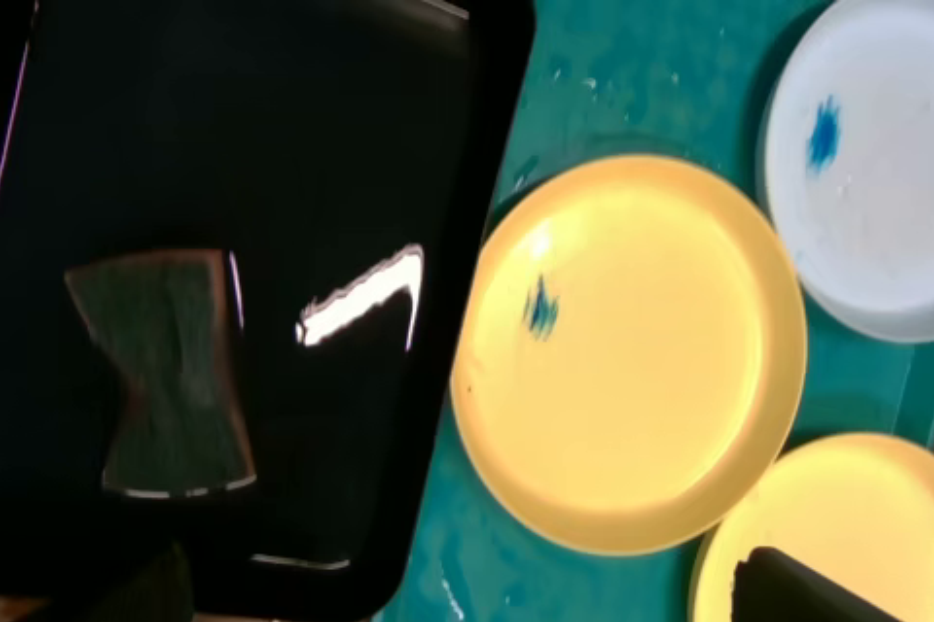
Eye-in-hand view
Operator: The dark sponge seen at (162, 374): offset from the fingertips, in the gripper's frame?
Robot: The gripper should go 0.113 meters to the left, 0.039 meters down and 0.136 meters forward.
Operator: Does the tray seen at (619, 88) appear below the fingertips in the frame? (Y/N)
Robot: N.
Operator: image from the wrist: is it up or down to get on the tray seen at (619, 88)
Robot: Camera frame says up.
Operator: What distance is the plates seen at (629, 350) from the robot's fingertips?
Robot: 0.234 meters in a straight line.
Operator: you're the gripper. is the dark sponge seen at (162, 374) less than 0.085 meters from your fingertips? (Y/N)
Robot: N.
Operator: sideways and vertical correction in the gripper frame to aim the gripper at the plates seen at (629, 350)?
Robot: The alignment correction needed for the plates seen at (629, 350) in gripper coordinates is 0.081 meters to the right and 0.065 meters down.
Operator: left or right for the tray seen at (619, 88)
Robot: Right, as far as I can tell.
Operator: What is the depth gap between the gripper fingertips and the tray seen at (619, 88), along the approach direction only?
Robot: 0.257 meters ahead.
